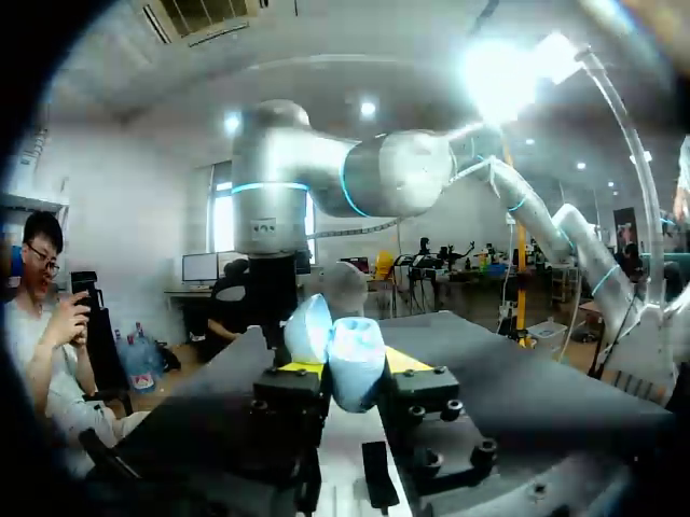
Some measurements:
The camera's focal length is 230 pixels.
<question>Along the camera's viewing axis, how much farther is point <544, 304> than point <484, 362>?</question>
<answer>About 119 cm</answer>
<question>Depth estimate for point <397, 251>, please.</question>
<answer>About 284 cm</answer>
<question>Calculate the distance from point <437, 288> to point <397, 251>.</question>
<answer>About 104 cm</answer>
